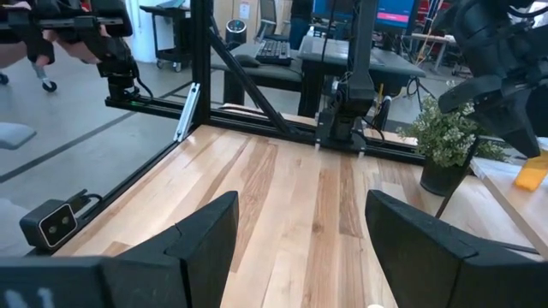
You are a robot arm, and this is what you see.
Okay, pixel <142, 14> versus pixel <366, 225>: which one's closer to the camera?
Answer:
The closer one is pixel <366, 225>.
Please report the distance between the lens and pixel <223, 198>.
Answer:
I'd say 3.8 inches.
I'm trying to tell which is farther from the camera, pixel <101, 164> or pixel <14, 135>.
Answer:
It's pixel <101, 164>.
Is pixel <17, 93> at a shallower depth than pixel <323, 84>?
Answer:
Nope.
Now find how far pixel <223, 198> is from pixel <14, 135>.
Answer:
Straight line: 36.1 inches.
